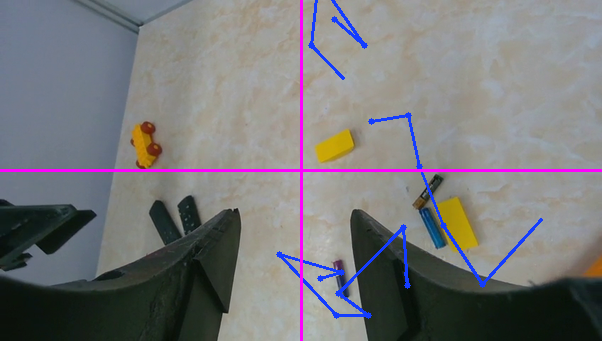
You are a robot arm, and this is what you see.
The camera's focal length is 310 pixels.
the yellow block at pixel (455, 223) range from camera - 30.1 cm
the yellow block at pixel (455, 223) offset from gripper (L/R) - Right 15.6 cm
